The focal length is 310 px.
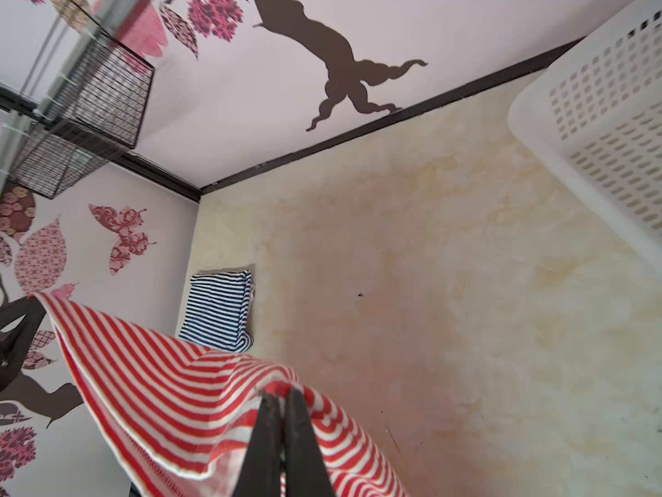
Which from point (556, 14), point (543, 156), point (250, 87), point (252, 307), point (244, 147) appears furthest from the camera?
point (244, 147)

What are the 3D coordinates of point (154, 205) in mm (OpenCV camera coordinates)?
(-510, -115, 807)

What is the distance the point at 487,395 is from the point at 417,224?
0.746ft

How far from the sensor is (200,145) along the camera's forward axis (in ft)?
2.35

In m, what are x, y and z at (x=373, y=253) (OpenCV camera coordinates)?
(0.065, 0.007, 0.530)

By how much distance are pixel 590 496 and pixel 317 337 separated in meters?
0.34

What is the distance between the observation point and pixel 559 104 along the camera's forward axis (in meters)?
0.38

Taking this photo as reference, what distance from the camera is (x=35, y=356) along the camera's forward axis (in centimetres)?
55.6

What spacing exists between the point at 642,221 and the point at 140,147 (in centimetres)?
91.8

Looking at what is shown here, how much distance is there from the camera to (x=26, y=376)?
54.3 centimetres

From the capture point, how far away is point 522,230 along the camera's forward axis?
1.414 ft

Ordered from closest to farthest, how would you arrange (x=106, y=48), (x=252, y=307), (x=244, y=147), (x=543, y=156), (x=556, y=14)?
(x=543, y=156), (x=106, y=48), (x=556, y=14), (x=252, y=307), (x=244, y=147)

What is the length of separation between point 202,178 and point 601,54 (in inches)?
32.39

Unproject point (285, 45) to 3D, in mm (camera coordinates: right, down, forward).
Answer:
(-78, -317, 490)

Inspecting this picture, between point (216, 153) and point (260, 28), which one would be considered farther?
point (216, 153)

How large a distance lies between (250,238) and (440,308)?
1.432ft

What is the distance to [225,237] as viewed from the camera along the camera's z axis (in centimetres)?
76.1

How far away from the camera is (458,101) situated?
522 millimetres

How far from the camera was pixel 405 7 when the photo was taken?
0.45m

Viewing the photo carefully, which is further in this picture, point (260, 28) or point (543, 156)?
point (260, 28)

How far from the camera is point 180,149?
73.0cm

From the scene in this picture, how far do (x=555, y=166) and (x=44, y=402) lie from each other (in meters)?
0.93

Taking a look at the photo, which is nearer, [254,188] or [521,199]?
[521,199]
